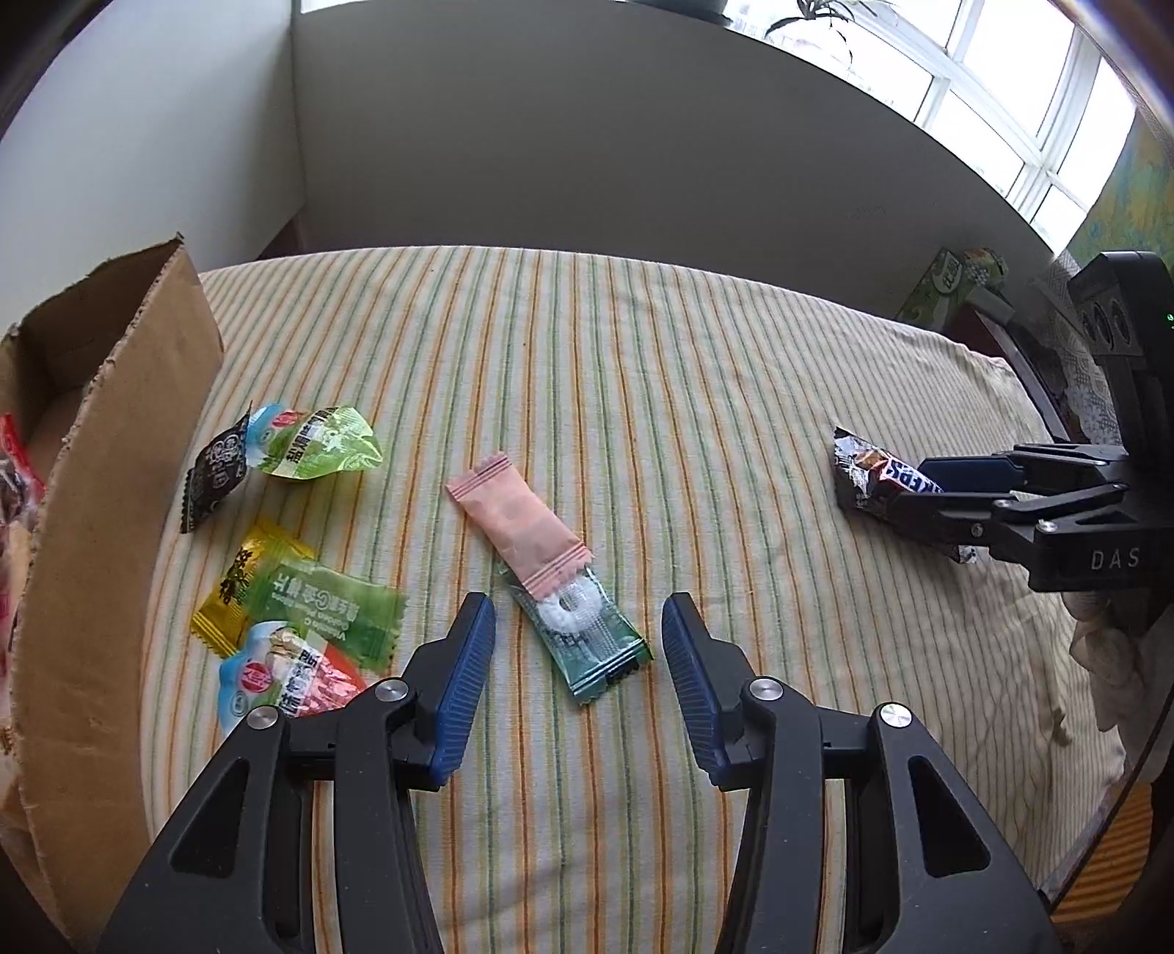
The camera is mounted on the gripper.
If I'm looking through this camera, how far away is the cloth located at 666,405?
approximately 17.5 cm
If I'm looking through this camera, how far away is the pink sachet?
approximately 13.4 cm
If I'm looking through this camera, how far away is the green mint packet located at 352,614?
approximately 11.1 cm
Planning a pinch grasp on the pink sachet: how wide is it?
approximately 2.0 cm
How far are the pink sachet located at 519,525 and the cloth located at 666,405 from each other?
approximately 7.9 cm
